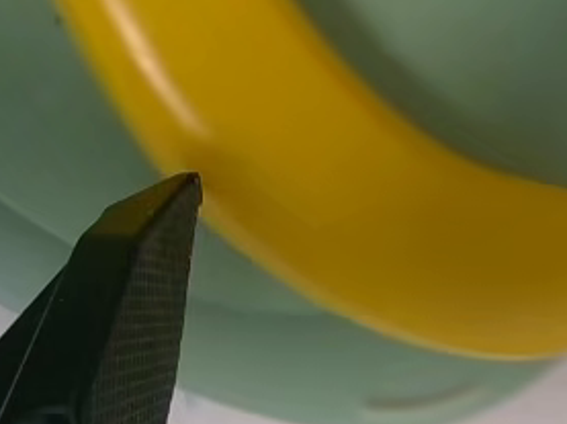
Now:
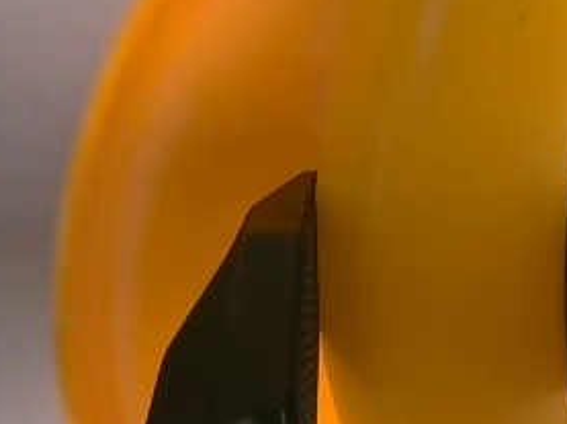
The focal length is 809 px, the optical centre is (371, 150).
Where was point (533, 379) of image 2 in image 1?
out of view
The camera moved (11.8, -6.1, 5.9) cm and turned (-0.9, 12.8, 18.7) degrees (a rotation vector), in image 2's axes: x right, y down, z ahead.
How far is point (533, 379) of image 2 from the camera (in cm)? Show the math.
In image 1: out of view, so can't triangulate
Estimated depth ≈ 11.3 cm
